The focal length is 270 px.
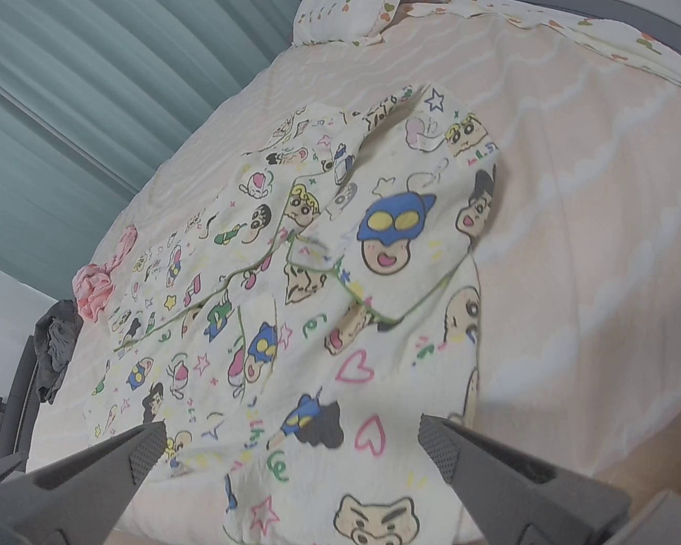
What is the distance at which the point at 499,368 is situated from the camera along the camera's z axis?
0.128 metres

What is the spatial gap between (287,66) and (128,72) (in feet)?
3.351

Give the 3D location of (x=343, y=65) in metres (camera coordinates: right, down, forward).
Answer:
(0.022, -0.423, 0.481)

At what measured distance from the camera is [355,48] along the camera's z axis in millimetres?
519

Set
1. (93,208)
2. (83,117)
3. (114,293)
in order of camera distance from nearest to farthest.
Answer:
(114,293) < (83,117) < (93,208)

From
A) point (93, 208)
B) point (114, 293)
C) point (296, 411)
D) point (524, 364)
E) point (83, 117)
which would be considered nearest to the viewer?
point (524, 364)

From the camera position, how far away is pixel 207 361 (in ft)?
0.758

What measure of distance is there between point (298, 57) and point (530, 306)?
953 millimetres

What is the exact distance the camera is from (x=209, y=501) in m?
0.153

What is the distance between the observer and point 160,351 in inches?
10.96

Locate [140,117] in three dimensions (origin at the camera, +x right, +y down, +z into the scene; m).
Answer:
(-1.079, -0.913, 1.135)

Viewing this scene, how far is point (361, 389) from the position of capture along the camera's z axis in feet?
0.503

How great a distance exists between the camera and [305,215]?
263 mm

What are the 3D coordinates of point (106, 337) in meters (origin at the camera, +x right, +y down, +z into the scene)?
(-0.479, 0.131, 0.412)

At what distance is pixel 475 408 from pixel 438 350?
0.036 meters

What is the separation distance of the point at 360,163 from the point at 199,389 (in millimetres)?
274

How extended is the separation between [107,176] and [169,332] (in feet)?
5.673

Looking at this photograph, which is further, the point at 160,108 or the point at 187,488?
the point at 160,108

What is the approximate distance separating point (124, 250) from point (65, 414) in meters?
0.503

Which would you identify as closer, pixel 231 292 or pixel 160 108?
pixel 231 292

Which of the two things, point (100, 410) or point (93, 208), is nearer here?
point (100, 410)

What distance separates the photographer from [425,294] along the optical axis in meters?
0.157

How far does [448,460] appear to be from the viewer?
0.243 ft
